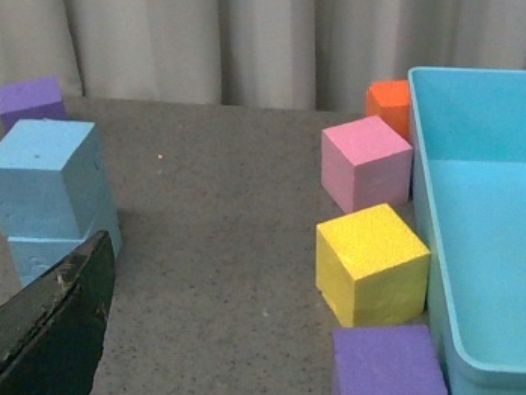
**Question:** How far should you strafe to line up with the smooth blue block at (45, 180)?
Options: left by 7 in | right by 7 in
**Answer:** left by 7 in

**Question:** What's the distance from my viewpoint to the smooth blue block at (45, 180)?
Options: 8 in | 4 in | 2 in | 15 in
**Answer:** 15 in

